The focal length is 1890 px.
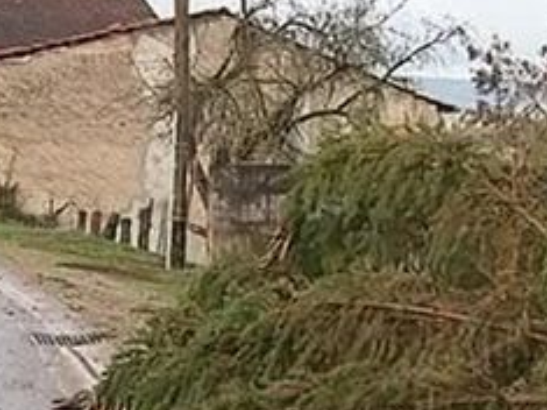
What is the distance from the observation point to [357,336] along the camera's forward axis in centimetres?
883

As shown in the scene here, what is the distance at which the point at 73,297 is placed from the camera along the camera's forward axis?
1953 centimetres

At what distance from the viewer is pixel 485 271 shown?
30.1 feet

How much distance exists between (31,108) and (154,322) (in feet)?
108

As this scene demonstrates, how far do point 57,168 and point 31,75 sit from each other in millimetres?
2170

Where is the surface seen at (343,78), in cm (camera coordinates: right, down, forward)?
(117, -212, 3167)

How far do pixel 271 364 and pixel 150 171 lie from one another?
3482cm

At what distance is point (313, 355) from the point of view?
890 cm

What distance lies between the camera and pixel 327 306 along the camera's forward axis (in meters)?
9.04

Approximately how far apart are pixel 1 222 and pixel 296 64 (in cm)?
746

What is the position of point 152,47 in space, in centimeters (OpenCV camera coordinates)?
(-276, -359, 4373)

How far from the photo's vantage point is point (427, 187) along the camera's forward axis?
9.59 m

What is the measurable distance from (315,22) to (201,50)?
362 inches

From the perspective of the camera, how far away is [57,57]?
4274cm

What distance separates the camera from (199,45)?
41235 mm

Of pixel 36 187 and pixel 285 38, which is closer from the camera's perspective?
pixel 285 38

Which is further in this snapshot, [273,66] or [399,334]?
[273,66]

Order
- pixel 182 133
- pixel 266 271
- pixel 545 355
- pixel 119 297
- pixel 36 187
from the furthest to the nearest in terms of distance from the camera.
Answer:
1. pixel 36 187
2. pixel 182 133
3. pixel 119 297
4. pixel 266 271
5. pixel 545 355

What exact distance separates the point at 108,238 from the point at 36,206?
31.6 ft

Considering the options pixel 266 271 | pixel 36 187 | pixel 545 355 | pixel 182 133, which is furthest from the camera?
pixel 36 187

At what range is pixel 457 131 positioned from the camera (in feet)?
32.9

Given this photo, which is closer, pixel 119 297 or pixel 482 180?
pixel 482 180

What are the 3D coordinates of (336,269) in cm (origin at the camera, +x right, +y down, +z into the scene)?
(33, 33, 981)
